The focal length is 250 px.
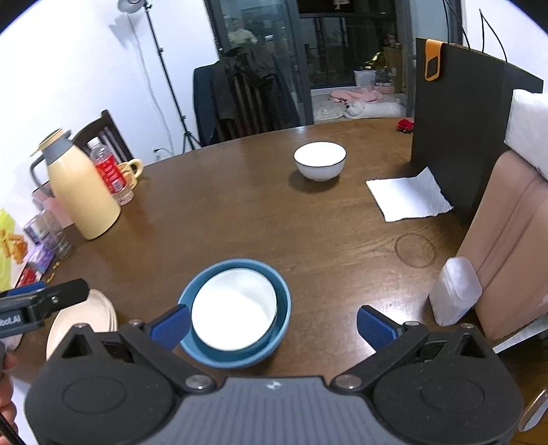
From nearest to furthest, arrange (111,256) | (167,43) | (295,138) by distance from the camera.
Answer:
(111,256) < (295,138) < (167,43)

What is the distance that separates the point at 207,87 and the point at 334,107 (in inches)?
86.08

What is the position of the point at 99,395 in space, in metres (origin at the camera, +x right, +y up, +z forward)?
(-0.041, -0.035, 0.041)

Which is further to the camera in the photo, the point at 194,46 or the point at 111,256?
the point at 194,46

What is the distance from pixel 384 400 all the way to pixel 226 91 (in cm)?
146.7

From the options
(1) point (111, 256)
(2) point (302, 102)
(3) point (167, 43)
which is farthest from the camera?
(2) point (302, 102)

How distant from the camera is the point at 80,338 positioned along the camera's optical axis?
0.227 ft

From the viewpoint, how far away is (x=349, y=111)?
2495 mm

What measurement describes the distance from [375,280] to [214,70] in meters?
1.326

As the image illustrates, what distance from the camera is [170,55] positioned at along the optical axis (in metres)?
1.320

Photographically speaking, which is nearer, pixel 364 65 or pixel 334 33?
pixel 334 33

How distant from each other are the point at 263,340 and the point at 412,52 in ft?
8.543

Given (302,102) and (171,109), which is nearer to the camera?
(171,109)

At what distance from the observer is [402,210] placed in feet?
1.512

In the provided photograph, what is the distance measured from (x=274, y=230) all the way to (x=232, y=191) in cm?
18.1

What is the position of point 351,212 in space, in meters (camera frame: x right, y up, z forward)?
(0.150, 0.069, 0.481)

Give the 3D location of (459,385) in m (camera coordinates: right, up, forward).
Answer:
(0.048, -0.035, 0.045)

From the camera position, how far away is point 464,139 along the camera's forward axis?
33.1 centimetres

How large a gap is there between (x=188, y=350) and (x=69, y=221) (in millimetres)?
777

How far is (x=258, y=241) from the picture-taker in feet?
1.546

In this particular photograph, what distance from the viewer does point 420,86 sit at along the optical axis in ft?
1.331

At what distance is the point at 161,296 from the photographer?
0.422 meters

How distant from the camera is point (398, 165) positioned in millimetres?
564
